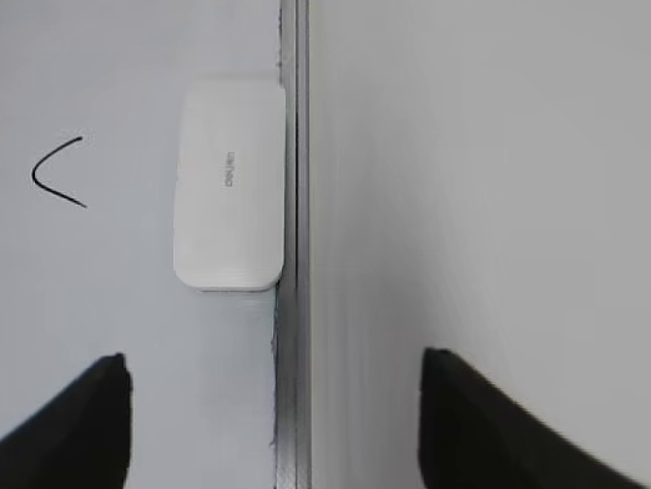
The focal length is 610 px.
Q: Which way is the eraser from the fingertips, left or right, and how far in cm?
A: 2 centimeters left
